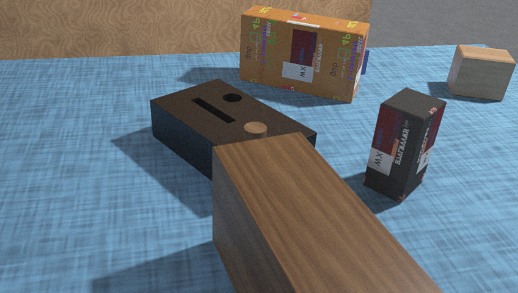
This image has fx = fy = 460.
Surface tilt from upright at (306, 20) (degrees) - 90°
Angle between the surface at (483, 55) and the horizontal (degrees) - 2°
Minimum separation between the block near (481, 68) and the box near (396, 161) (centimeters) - 14.8 centimeters
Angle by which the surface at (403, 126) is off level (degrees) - 90°
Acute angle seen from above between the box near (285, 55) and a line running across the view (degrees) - 21°
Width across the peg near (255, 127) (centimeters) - 1.4 centimeters
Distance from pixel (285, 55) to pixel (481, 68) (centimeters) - 17.4 centimeters
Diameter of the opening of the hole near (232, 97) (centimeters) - 1.4 centimeters
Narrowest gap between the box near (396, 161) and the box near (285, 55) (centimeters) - 9.3 centimeters
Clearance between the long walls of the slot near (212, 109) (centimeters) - 0.7 centimeters
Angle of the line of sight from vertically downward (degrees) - 57°
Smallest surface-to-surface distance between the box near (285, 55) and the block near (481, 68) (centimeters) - 8.6 centimeters
